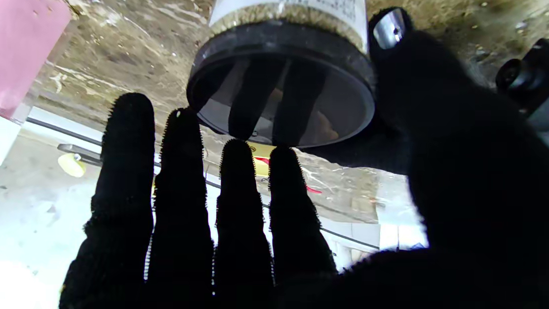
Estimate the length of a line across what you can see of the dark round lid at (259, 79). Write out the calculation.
Physical size: about 6.2 cm
Endpoints: (192, 68), (373, 100)
Size in pixels = sqrt((373 - 192)^2 + (100 - 68)^2) = 184 px
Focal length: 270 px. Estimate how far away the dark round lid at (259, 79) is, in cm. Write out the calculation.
Depth = focal length * physical size / size in pixels = 270 * 6.2 / 184 = 9.1 cm
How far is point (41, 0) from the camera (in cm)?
19.5
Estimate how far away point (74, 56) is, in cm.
28.7
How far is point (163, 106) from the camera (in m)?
0.36
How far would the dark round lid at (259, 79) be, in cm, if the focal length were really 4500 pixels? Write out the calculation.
Depth = focal length * physical size / size in pixels = 4500 * 6.2 / 184 = 151.6 cm
